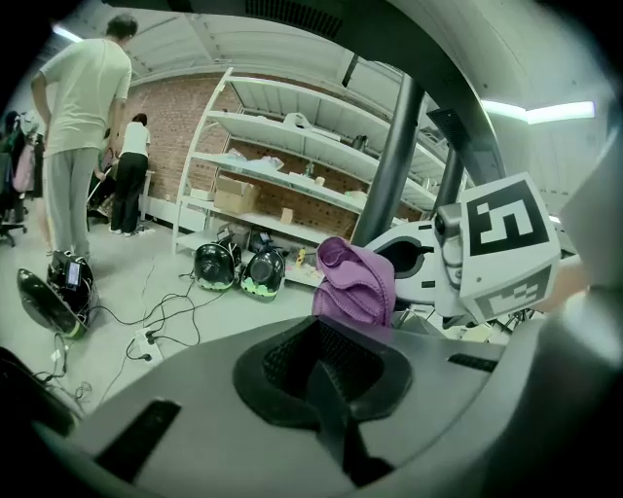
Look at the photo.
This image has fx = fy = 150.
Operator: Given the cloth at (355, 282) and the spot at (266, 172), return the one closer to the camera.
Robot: the cloth at (355, 282)
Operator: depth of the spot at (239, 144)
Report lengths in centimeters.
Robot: 158.4 centimeters
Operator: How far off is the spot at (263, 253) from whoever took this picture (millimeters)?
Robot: 1147 millimeters
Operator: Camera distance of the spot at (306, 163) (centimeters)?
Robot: 174.3 centimeters
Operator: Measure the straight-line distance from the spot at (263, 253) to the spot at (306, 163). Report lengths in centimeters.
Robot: 129.6 centimeters
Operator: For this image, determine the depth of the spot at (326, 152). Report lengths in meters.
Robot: 1.345 meters
